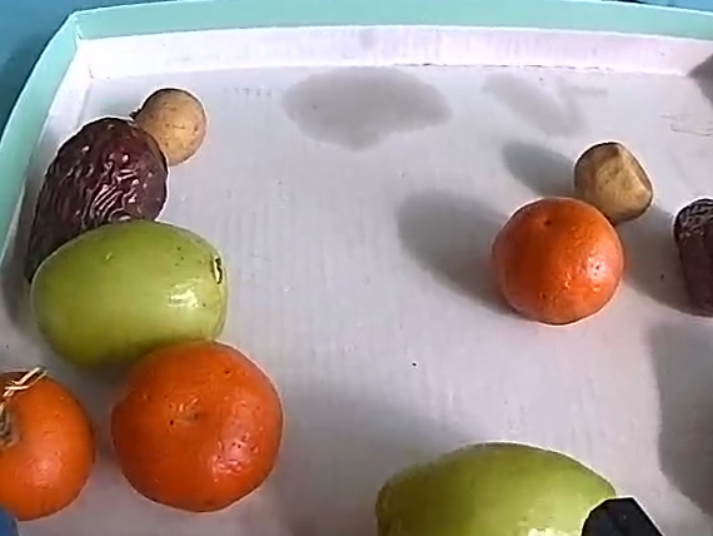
(1) If you guide a person facing the camera toward the green fruit seen at x=474, y=530 by clock directions, with 12 straight ahead, is it closer to 9 o'clock or 3 o'clock?
Solution: 9 o'clock
(2) Which sideways nudge to the green fruit seen at x=474, y=530 is the risky one with the orange seen at x=197, y=422 nearby, right or left from the camera's view?
Solution: left
